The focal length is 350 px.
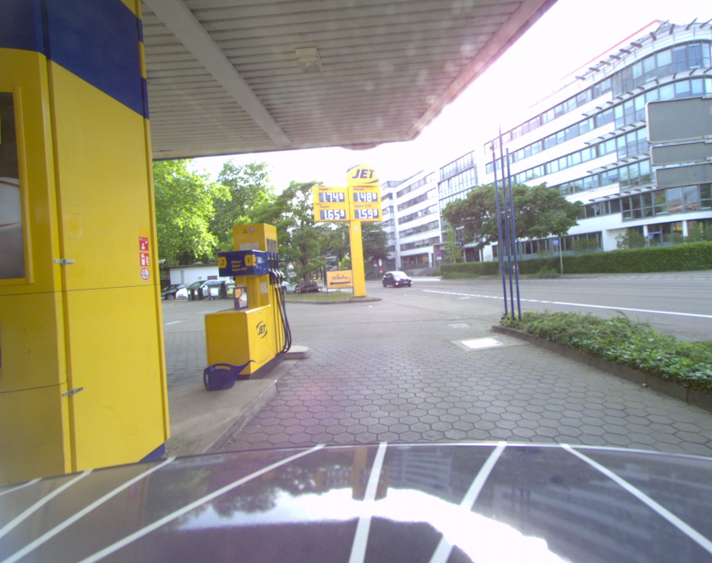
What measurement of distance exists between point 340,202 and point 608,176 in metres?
30.7

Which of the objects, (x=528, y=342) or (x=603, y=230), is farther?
(x=603, y=230)

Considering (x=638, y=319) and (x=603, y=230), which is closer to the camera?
(x=638, y=319)

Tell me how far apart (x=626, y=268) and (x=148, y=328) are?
3218 cm

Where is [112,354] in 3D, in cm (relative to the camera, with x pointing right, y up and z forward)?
(-159, -48, 251)

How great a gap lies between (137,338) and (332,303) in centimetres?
1643

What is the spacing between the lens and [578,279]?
25.5 meters

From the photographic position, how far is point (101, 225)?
247 cm

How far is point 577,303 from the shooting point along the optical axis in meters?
13.1

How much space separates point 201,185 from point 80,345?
38.2m

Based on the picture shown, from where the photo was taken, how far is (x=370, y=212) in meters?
21.0

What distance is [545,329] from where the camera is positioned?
6.83 metres

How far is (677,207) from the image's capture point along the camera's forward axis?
30564 mm

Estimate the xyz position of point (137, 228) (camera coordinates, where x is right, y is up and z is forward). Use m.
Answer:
(-1.57, 0.39, 2.71)

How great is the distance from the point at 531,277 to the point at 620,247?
885cm

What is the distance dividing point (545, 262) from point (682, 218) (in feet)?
38.2

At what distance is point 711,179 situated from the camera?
5645 mm

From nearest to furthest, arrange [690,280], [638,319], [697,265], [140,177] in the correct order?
[140,177]
[638,319]
[690,280]
[697,265]

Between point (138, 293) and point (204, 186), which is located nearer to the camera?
point (138, 293)

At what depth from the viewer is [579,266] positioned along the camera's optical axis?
29.6 metres

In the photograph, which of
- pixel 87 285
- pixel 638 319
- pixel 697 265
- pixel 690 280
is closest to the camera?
pixel 87 285

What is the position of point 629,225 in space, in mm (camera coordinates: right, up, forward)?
(27063, 5534, 32399)

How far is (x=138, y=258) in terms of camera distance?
2768mm
